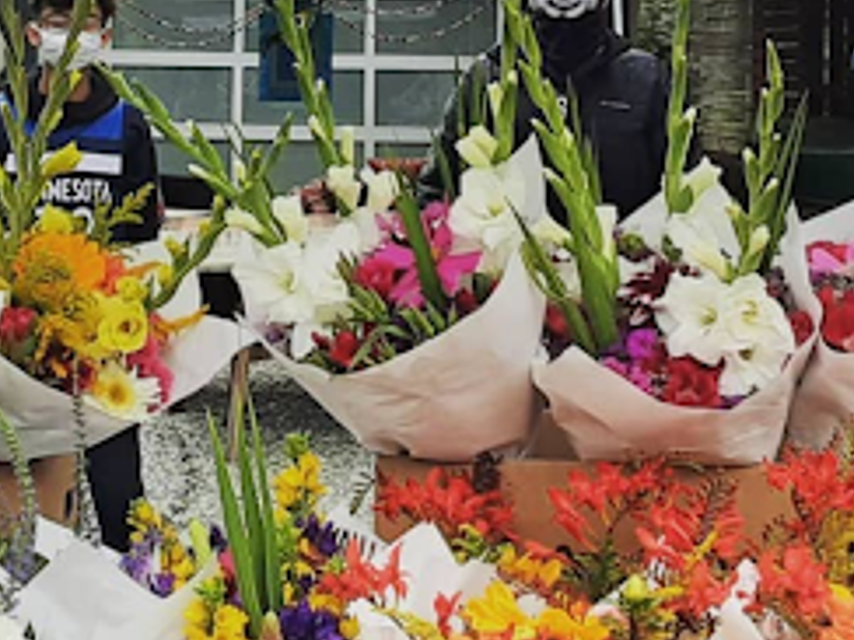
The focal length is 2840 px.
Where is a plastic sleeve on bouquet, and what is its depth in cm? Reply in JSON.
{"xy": [670, 424], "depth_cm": 303.1}
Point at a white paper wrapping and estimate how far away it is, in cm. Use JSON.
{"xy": [43, 400], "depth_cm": 322.0}
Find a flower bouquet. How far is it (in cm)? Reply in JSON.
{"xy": [670, 281], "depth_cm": 311.0}
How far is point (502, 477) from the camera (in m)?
3.145
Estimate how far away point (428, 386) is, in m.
3.096
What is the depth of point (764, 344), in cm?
302.7
